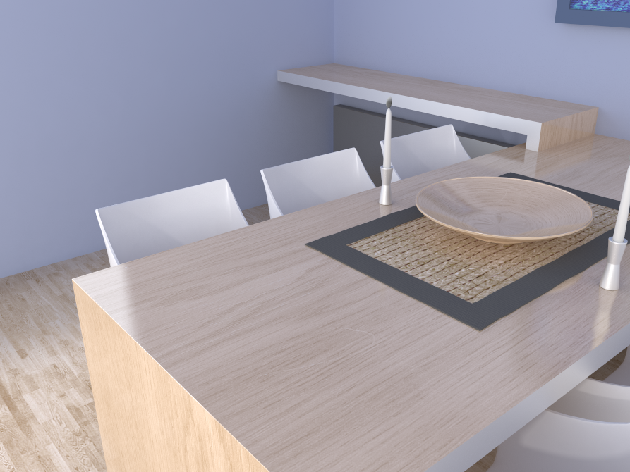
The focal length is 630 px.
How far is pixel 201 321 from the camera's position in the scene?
1378 millimetres

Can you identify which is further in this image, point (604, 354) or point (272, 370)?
point (604, 354)

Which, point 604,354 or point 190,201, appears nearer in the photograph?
point 604,354

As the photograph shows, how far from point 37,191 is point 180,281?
193 centimetres

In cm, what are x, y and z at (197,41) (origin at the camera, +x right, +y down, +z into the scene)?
(-64, -107, 344)

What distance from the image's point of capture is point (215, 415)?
1093 millimetres

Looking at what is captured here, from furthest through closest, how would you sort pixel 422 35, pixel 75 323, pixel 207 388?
pixel 422 35, pixel 75 323, pixel 207 388

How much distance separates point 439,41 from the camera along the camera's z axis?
3.38 m

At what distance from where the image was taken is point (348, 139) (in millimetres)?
4059

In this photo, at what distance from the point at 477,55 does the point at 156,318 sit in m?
2.45

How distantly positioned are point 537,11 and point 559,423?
2245 millimetres

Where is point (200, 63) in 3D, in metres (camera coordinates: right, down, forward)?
(-0.64, -0.96, 3.48)

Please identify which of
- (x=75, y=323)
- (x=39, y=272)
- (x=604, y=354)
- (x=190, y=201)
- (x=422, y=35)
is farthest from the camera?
(x=422, y=35)

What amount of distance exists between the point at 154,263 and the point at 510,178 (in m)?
1.13

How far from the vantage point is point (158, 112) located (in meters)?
3.42

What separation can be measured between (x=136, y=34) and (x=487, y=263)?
2.37 meters

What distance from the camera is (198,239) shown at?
2069mm

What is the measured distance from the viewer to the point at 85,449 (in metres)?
2.04

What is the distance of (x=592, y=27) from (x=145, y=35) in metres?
2.16

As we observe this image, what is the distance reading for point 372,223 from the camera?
1.87 m

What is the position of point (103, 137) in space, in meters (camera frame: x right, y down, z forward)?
(-1.10, -0.51, 3.27)

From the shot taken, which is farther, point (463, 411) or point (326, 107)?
point (326, 107)

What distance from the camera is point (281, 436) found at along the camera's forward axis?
104 cm
